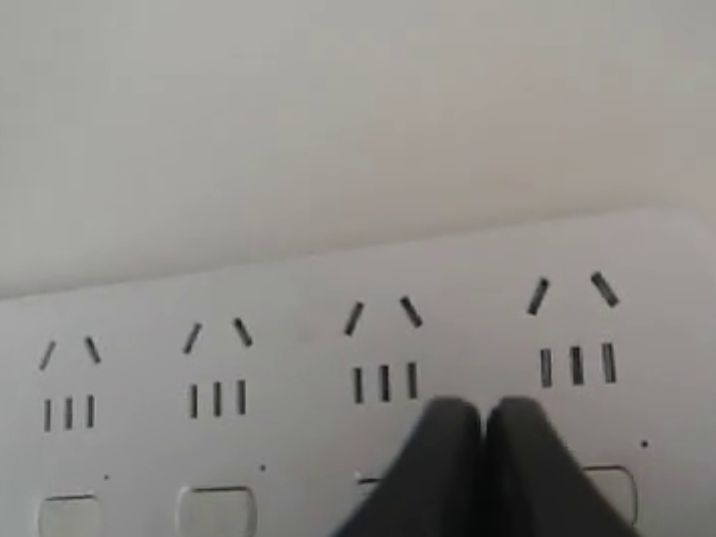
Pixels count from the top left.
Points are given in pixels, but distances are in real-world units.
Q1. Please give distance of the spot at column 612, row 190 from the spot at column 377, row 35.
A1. I get 2.9 inches.

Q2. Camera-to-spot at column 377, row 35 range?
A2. That's 9.7 inches.

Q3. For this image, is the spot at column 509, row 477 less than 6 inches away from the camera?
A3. Yes

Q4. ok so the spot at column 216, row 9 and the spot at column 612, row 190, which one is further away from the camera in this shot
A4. It would be the spot at column 216, row 9.

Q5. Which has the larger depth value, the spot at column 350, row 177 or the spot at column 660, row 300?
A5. The spot at column 350, row 177.

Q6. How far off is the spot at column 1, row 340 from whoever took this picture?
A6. It's roughly 10.3 inches from the lens.

